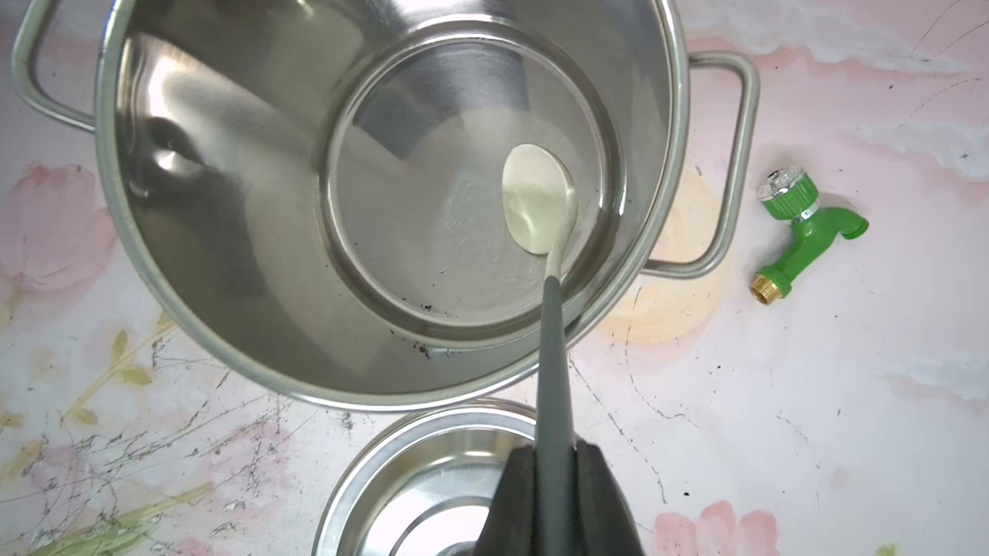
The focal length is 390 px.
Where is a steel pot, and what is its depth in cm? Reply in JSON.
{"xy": [342, 48], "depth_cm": 30.6}
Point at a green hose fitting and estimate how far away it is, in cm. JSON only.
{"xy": [788, 193], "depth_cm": 30.6}
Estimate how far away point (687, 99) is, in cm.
17.3
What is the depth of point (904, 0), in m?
0.357
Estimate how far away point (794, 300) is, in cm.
33.6
